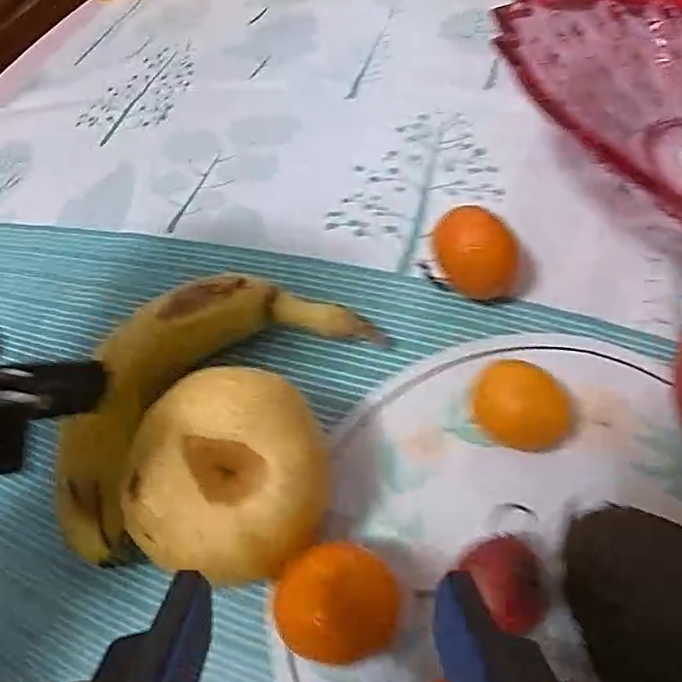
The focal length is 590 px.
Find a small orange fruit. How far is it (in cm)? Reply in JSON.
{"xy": [338, 596], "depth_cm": 17.1}
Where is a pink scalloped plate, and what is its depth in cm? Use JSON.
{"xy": [645, 67], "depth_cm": 27.7}
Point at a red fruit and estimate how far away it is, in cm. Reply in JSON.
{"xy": [505, 570], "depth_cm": 16.9}
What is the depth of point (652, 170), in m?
0.261
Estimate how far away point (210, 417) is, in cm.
17.6
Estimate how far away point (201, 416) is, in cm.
17.7
